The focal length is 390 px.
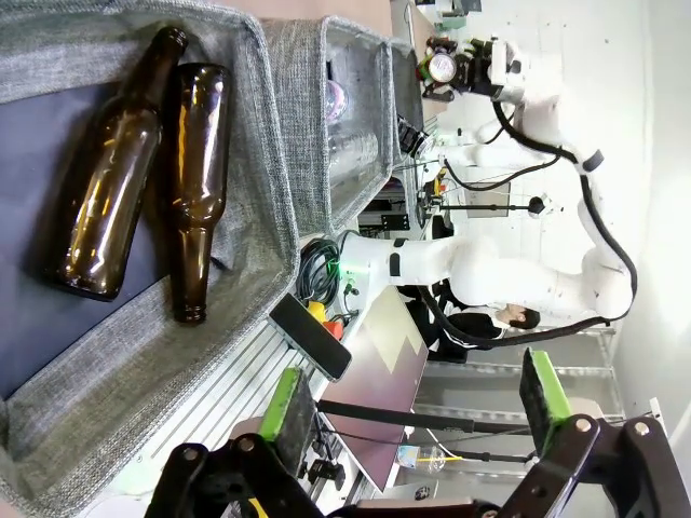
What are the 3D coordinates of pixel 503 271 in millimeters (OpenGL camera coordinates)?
(329, -14, -772)

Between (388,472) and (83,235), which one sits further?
(388,472)

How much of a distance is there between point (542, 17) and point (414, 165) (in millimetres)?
2100

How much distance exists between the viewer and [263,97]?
0.280 m

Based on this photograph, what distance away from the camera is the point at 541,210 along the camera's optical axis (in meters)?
2.055

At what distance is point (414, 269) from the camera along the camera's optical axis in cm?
89.0

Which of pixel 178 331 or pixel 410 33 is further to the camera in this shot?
pixel 410 33

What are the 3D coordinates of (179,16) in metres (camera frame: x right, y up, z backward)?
(-0.105, 0.157, -0.197)

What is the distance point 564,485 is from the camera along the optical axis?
0.066m

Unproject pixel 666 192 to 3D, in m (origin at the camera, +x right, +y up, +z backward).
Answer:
(2.607, 0.587, -2.375)

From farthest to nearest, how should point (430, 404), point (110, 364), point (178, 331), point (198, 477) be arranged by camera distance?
point (430, 404) → point (178, 331) → point (110, 364) → point (198, 477)

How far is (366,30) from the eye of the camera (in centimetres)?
41.8

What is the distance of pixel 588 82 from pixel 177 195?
3449 millimetres

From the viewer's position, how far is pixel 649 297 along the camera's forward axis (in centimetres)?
269.9

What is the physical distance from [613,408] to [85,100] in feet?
13.554

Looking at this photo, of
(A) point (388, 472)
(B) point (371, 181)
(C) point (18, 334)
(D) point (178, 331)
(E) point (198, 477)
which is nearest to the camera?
(E) point (198, 477)

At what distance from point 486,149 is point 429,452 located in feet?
4.588

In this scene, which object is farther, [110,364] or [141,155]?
[110,364]

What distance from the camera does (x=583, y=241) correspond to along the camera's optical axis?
118.85 inches

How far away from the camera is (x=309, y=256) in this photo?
81.1 cm

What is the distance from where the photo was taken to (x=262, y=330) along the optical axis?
2.253 ft

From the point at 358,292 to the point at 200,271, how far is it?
70.3 cm

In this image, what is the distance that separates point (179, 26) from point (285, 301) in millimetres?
447
